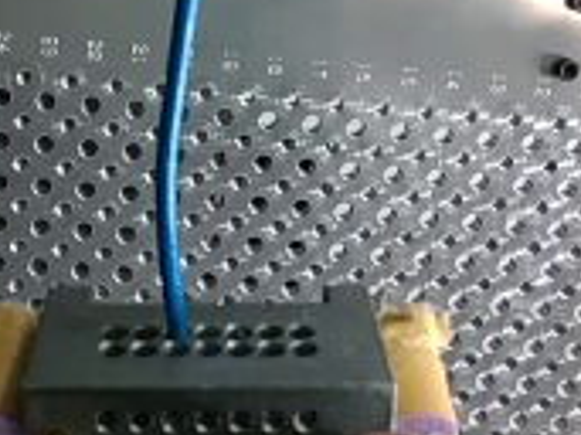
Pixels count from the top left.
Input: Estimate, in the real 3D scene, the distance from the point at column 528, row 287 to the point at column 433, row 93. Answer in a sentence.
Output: The vector from the point at column 528, row 287 to the point at column 433, row 93 has a length of 10.8 centimetres.
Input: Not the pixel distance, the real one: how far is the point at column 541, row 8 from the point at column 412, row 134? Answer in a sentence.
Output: The distance from the point at column 541, row 8 to the point at column 412, row 134 is 7.6 centimetres.
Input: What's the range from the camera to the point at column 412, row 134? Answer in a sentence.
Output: The point at column 412, row 134 sits 46.8 centimetres from the camera.
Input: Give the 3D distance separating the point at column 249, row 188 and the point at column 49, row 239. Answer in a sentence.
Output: Measured point to point, the point at column 249, row 188 and the point at column 49, row 239 are 9.6 centimetres apart.
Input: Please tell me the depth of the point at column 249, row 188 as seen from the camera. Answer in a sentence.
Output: The depth of the point at column 249, row 188 is 46.9 centimetres.
